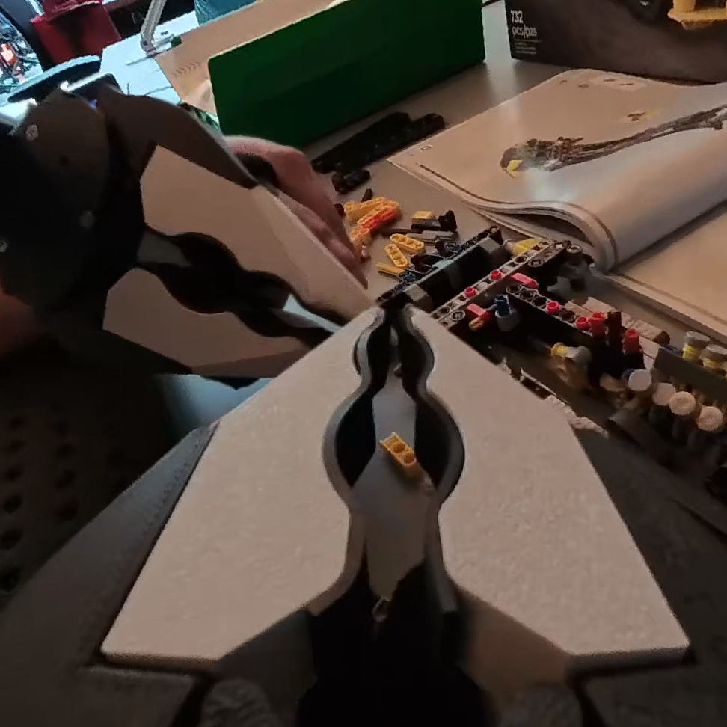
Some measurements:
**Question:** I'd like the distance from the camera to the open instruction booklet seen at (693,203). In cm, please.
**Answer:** 29.6

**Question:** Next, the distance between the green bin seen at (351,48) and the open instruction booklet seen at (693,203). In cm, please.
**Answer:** 38.0

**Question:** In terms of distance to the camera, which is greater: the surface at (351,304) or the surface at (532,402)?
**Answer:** surface at (351,304)

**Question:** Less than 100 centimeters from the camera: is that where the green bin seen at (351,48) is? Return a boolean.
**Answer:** true

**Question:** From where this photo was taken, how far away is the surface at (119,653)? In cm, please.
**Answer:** 6.5

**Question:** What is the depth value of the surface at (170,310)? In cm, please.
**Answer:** 19.7

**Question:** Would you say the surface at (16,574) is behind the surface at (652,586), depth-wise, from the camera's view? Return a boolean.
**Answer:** true

